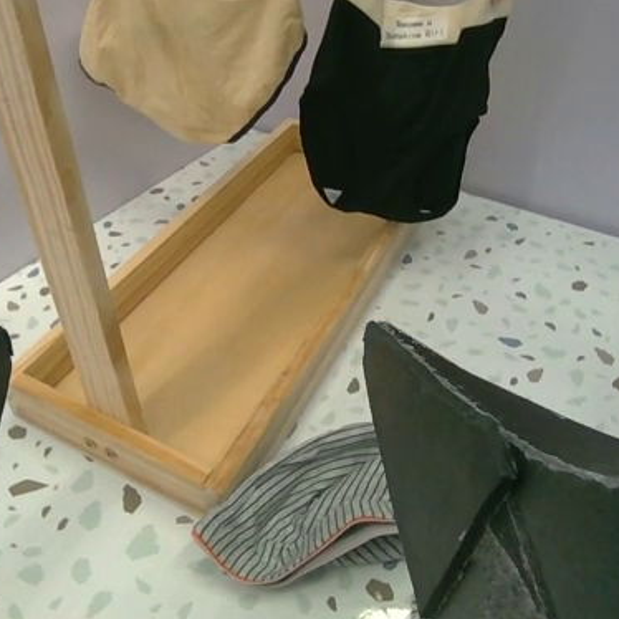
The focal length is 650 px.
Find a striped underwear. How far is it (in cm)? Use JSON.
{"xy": [310, 512], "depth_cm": 49.1}
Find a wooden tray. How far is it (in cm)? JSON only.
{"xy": [240, 302], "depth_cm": 70.0}
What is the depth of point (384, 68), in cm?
62.1
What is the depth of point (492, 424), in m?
0.086
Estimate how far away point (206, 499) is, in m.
0.476
